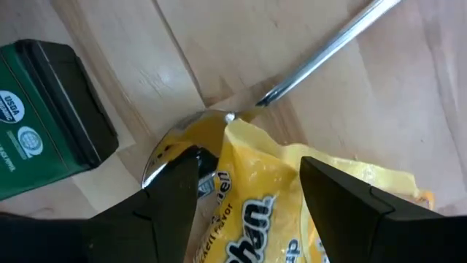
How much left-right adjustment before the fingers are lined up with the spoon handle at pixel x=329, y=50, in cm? My estimate is 4.1 cm to the right.
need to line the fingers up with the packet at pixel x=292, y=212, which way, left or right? From what I can see, right.
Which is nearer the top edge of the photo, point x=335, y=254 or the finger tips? The finger tips are closer to the top edge than point x=335, y=254.
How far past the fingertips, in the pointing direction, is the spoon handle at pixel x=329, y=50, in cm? 3.8 cm from the fingertips.
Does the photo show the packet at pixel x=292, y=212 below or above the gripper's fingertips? In the photo, the packet at pixel x=292, y=212 is below the gripper's fingertips.
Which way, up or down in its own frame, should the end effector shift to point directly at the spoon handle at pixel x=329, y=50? It's up.
